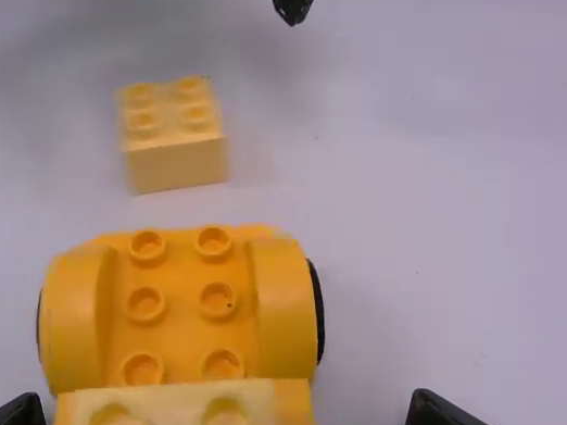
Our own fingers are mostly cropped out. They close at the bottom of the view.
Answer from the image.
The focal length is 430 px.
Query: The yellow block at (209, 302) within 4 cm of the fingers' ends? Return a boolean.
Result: True
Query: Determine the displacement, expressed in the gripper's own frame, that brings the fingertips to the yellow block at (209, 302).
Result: Left 0.4 cm, up 2.3 cm, forward 1.2 cm
